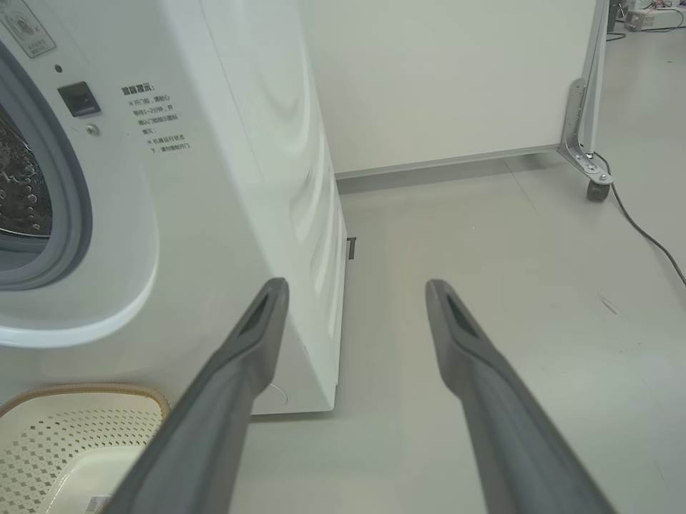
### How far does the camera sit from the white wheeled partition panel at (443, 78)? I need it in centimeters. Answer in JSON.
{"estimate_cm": 81.0}

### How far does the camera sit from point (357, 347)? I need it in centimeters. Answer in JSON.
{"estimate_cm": 62.2}

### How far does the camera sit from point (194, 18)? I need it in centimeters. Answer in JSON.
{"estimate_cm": 24.4}

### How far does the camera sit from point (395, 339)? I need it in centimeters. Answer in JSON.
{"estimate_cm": 62.2}

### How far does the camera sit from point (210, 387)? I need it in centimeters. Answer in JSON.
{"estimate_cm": 7.2}

